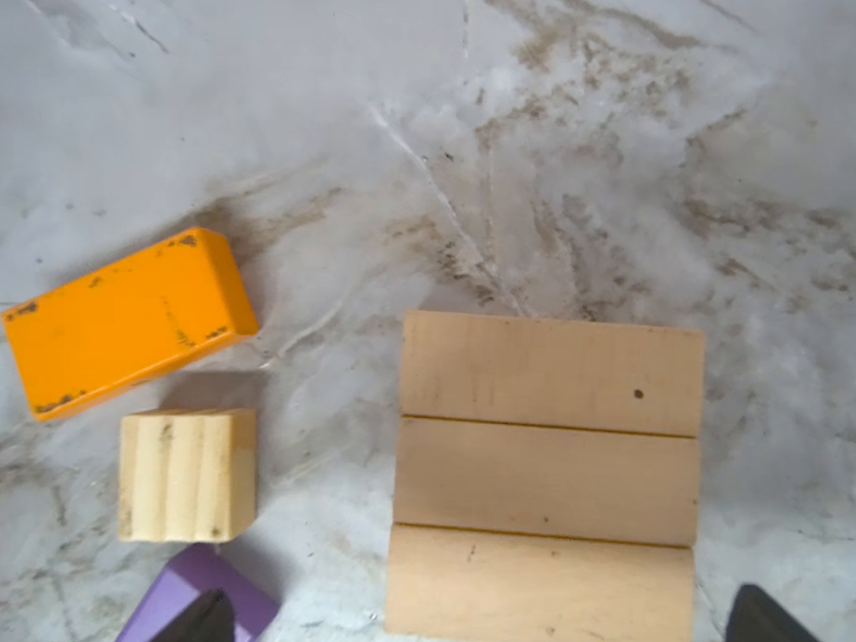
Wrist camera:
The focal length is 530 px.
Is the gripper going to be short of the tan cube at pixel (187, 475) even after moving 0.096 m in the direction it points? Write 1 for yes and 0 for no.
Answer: 0
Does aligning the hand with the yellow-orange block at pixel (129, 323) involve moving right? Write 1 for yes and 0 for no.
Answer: 0
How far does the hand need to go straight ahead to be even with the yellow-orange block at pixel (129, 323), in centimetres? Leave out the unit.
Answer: 6.1
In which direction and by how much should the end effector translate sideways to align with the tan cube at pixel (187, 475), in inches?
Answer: 2.9 left
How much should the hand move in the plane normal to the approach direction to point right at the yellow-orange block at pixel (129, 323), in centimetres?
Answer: 8.9 left; 2.3 up
